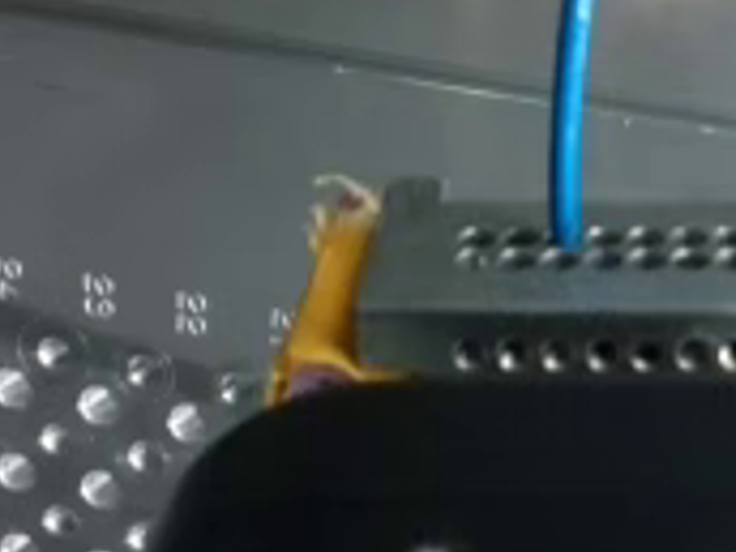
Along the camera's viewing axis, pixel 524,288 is 4.4 inches out.
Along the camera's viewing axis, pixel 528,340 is 4.4 inches out.
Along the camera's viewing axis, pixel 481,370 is 4.5 inches out.
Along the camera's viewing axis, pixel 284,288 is 10.2 inches out.
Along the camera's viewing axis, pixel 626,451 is 3.0 inches out.
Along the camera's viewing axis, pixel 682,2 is 8.6 inches out.
